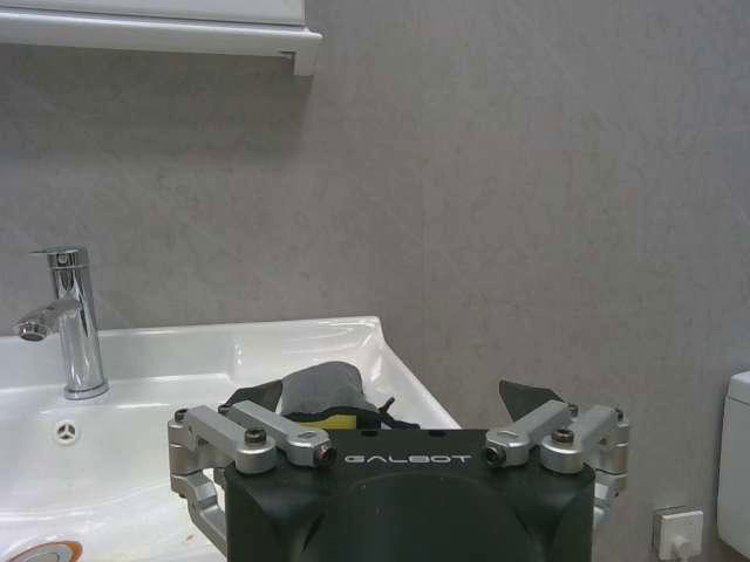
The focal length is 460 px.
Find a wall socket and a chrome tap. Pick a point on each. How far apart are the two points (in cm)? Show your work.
Wall socket: at (681, 528), depth ≈ 85.3 cm
Chrome tap: at (70, 323), depth ≈ 56.6 cm
Difference in the image plane ≈ 104.7 cm
Depth difference = 85.3 - 56.6 = 28.7 cm
Straight-line distance = sqrt(difference in the image plane^2 + depth difference^2) = sqrt(104.7^2 + 28.7^2) = 108.6 cm
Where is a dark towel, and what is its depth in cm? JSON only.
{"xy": [315, 385], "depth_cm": 48.5}
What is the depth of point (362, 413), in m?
0.44
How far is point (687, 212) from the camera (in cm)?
82.2
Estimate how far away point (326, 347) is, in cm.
67.9
